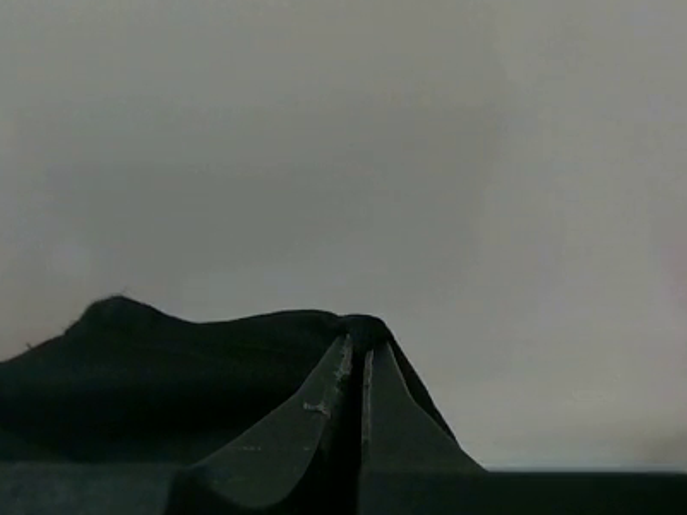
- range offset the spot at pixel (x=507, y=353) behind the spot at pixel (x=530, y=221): 9.9 centimetres
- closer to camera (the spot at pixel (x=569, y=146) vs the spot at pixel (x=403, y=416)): the spot at pixel (x=403, y=416)
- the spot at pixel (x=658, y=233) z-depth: 42.6 centimetres
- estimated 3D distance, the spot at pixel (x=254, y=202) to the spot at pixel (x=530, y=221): 18.6 centimetres
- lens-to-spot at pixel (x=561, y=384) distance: 55.4 centimetres
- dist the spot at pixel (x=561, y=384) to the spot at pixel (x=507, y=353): 6.1 centimetres
